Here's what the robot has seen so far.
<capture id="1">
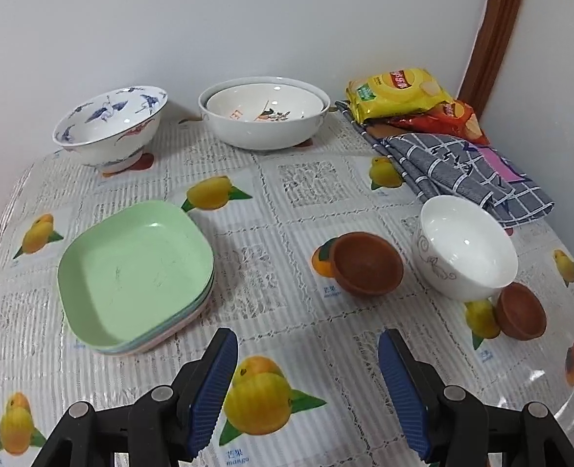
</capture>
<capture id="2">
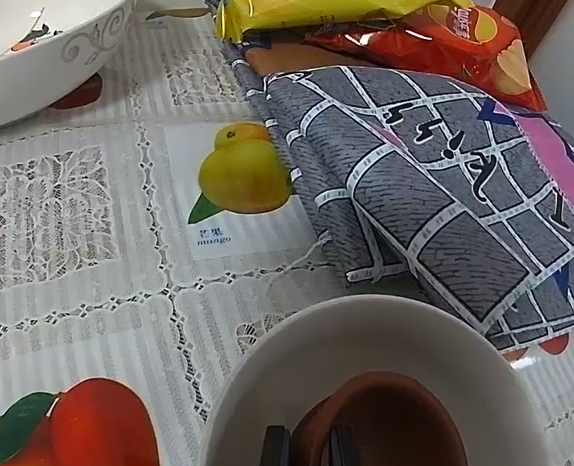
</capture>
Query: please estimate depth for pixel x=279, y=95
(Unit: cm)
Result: 23.3
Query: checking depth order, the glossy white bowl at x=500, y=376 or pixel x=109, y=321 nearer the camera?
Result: glossy white bowl at x=500, y=376
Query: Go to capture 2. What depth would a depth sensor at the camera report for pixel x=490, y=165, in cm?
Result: 26.1
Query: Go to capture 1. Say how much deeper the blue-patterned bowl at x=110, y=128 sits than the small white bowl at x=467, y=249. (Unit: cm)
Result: 11.6
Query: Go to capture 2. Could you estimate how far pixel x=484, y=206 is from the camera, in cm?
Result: 23.5
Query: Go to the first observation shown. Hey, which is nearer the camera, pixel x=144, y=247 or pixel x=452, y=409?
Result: pixel x=452, y=409
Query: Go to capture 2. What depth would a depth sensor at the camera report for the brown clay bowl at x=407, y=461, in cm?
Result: 12.4
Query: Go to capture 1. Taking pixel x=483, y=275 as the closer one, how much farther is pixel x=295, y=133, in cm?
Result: 10.5
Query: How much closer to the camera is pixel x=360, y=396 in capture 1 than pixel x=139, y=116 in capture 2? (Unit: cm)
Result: 4.8
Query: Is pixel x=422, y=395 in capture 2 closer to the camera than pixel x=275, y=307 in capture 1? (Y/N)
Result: Y.
